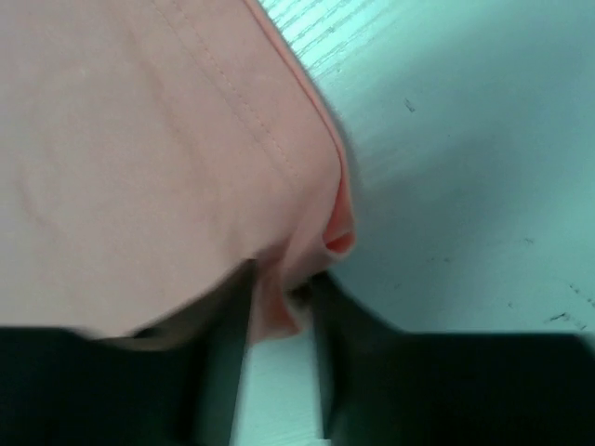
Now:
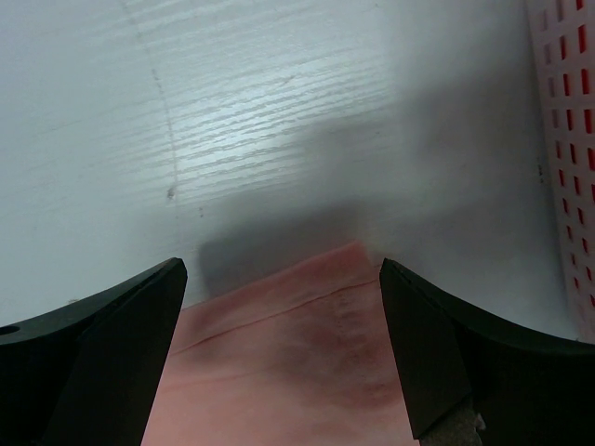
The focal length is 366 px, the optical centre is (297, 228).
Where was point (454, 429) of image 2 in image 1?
on the gripper
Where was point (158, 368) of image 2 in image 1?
on the gripper
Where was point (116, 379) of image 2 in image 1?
on the gripper
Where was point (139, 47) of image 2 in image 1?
out of view
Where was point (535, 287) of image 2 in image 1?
out of view
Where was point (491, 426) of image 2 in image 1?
on the gripper
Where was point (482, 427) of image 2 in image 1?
on the gripper
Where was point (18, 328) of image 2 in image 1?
on the gripper
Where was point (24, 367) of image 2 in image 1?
on the gripper
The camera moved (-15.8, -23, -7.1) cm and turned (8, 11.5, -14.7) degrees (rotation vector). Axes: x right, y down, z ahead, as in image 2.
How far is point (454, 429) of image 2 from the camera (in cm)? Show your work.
Match in image 1: it moves with the camera, so can't triangulate
Depth ~ 8.3 cm
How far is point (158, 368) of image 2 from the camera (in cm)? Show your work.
Match in image 1: it moves with the camera, so can't triangulate
Depth ~ 12.3 cm
